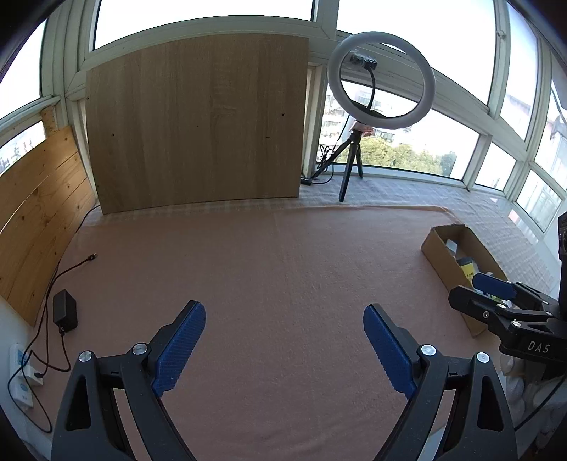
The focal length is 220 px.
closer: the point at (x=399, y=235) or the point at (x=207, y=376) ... the point at (x=207, y=376)
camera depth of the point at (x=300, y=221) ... 47.8 cm
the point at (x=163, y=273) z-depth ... 34.5 cm
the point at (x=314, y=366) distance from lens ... 25.9 cm
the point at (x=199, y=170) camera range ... 46.0 cm
